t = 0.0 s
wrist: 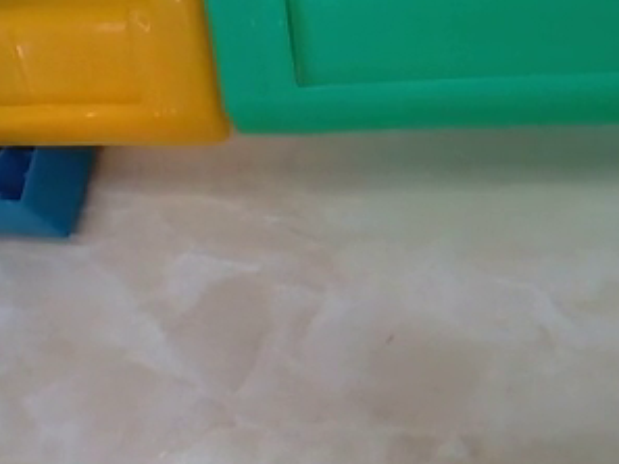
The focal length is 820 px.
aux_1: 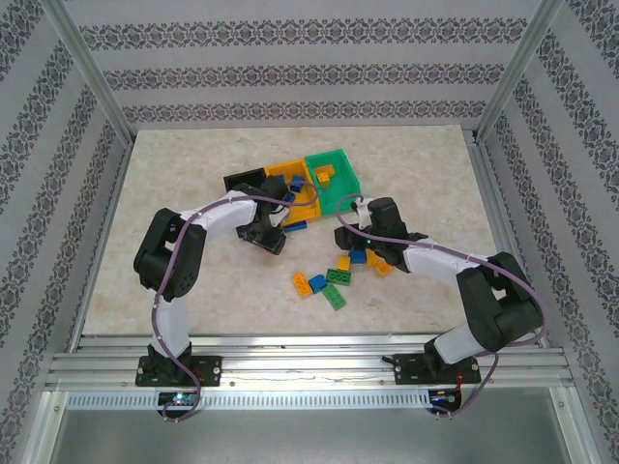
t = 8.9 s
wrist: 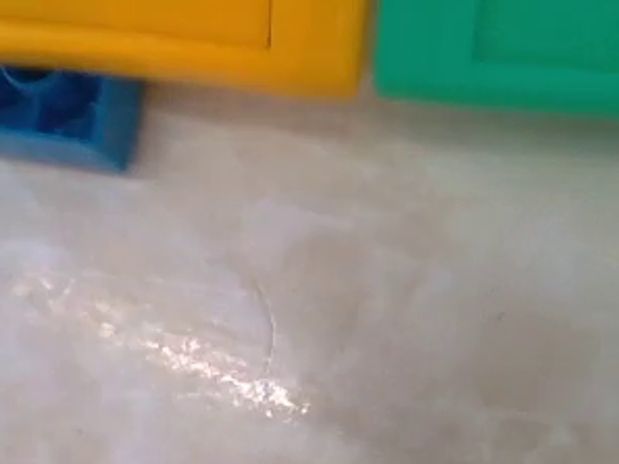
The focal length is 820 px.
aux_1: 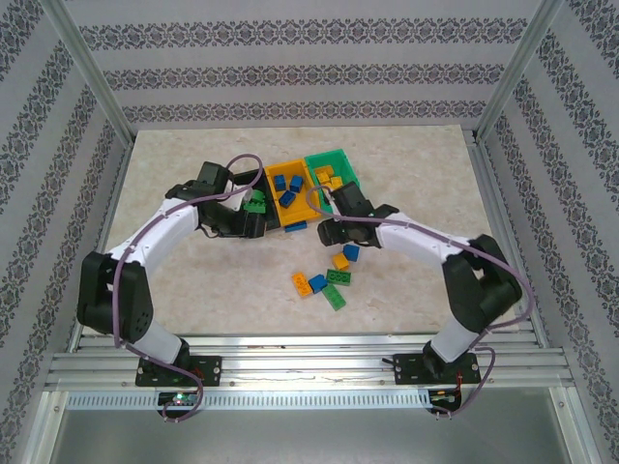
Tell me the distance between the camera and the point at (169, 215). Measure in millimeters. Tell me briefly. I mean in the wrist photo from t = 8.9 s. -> Maybe 173 mm.
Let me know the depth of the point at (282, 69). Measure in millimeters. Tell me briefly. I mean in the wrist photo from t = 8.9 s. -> That's 142 mm.
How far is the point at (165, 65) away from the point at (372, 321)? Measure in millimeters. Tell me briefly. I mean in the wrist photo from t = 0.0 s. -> About 65 mm apart.
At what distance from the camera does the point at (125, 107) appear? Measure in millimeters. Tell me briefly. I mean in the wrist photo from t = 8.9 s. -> 166 mm.
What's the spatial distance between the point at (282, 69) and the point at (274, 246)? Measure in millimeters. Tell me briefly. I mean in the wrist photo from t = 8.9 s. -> ~41 mm
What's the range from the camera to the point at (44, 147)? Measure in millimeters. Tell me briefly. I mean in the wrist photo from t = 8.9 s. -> Maybe 161 mm.
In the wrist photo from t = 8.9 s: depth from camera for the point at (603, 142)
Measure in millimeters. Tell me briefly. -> Roughly 168 mm from the viewpoint.
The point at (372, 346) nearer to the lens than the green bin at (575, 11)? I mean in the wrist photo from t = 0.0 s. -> nope
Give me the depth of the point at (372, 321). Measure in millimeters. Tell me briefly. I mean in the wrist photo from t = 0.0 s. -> It's roughly 171 mm from the lens.
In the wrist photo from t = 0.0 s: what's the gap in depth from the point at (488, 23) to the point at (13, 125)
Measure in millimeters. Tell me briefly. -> I'd say 35 mm.
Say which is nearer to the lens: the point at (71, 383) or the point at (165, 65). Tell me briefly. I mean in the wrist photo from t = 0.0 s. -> I'd say the point at (165, 65).
